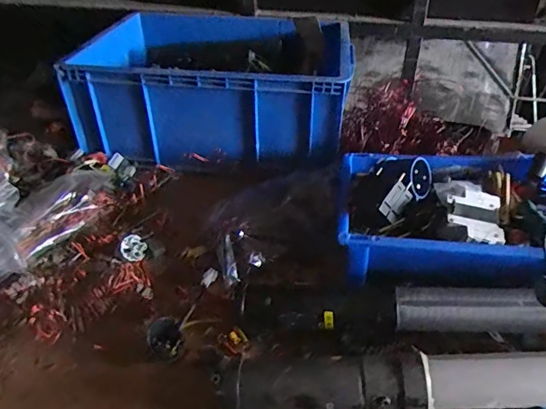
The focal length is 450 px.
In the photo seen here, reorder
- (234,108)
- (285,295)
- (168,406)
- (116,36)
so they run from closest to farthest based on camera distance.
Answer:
1. (168,406)
2. (285,295)
3. (234,108)
4. (116,36)

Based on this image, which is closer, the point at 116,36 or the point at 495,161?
the point at 495,161

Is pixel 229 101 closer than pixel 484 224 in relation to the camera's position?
No

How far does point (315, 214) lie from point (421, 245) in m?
0.179

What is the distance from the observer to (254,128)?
2.435 feet

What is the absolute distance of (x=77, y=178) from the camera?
0.659 m

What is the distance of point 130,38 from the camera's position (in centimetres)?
92.4

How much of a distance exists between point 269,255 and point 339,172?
0.173 meters

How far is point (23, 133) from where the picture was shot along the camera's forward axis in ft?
2.624

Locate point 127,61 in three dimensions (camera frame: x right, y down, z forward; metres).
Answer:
(-0.298, -0.293, 0.916)

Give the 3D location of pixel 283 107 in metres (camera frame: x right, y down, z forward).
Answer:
(0.017, -0.157, 0.716)

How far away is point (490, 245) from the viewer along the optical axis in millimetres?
516

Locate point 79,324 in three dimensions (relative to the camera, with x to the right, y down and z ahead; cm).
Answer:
(-22.6, 14.0, 53.7)

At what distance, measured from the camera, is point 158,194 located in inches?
30.56

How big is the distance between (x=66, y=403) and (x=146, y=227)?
0.843 ft

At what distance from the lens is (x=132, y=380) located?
50.6cm

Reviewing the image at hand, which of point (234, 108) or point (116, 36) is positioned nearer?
point (234, 108)

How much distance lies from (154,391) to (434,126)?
0.593 meters

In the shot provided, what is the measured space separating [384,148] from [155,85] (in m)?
0.380

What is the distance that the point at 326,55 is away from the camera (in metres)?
0.847

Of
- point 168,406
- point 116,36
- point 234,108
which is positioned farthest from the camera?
point 116,36

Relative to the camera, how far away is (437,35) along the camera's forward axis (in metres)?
0.955

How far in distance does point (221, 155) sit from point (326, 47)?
11.88 inches
